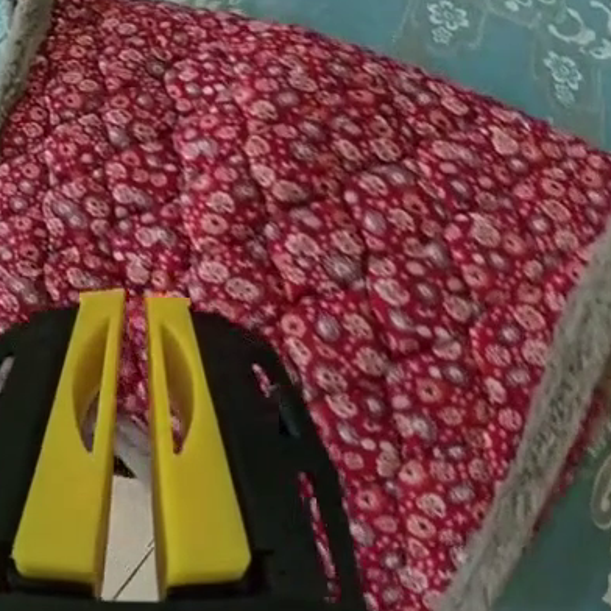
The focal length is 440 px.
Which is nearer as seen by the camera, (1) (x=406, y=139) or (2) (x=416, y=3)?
(1) (x=406, y=139)

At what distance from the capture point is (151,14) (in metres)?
0.33

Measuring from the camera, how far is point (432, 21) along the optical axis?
1.329 feet

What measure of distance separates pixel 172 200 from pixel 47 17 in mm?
243

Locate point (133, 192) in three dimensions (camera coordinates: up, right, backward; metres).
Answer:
(0.083, -0.119, -0.289)

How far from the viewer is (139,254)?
0.926 feet

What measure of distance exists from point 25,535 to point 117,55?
381mm

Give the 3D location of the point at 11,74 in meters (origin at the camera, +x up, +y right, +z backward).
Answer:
(0.215, -0.242, -0.294)

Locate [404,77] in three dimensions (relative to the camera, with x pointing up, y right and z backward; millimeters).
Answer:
(162, 83, -306)

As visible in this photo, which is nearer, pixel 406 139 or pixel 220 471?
pixel 220 471

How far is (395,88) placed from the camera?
0.989 ft

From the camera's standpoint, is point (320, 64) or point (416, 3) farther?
point (416, 3)

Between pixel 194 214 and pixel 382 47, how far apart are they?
0.28 m

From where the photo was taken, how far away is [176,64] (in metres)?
0.31

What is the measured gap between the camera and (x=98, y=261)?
0.28 m

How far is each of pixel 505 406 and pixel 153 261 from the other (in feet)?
0.79

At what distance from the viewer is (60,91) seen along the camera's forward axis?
307 mm

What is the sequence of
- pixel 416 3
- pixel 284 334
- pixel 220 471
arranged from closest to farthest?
pixel 220 471, pixel 284 334, pixel 416 3

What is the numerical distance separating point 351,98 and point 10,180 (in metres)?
0.28

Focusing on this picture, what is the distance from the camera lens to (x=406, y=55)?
0.40m

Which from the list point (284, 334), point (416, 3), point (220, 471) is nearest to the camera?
point (220, 471)

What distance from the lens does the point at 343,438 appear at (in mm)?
254
